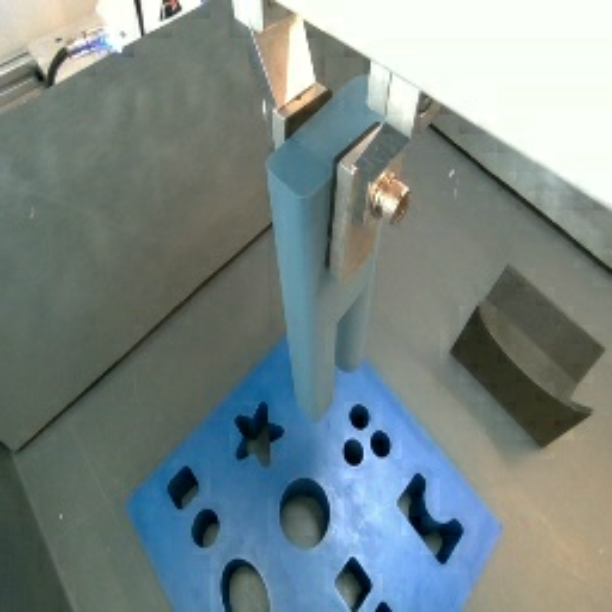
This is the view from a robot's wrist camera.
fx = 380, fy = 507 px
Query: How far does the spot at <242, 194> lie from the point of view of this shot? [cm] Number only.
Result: 47.4
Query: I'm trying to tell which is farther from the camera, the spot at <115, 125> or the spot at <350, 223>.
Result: spot at <115, 125>
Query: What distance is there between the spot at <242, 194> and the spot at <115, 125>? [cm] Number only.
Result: 15.2
